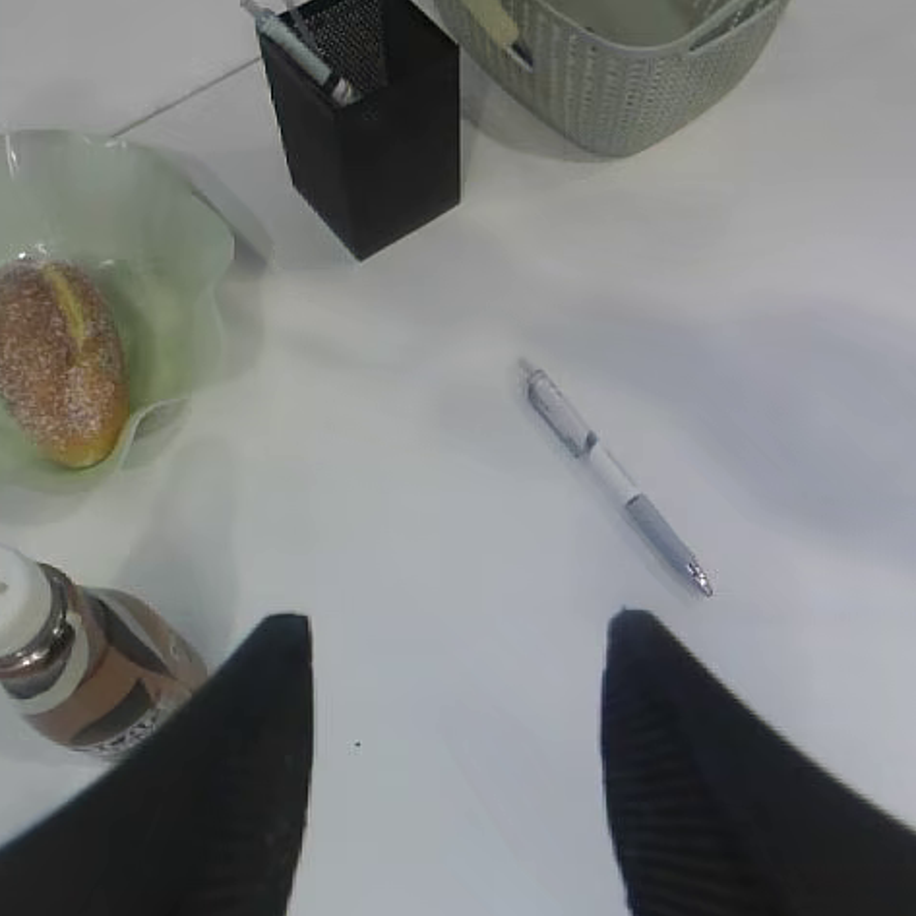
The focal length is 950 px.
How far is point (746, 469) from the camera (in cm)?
46.9
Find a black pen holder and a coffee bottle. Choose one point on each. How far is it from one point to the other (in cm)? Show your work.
Black pen holder: at (376, 159), depth ≈ 47.8 cm
Coffee bottle: at (84, 659), depth ≈ 31.6 cm
Difference in the image plane ≈ 22.7 cm
Depth difference = 47.8 - 31.6 = 16.2 cm
Distance = sqrt(difference in the image plane^2 + depth difference^2) = sqrt(22.7^2 + 16.2^2) = 27.9 cm
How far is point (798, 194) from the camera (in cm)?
54.7
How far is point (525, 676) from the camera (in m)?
0.425
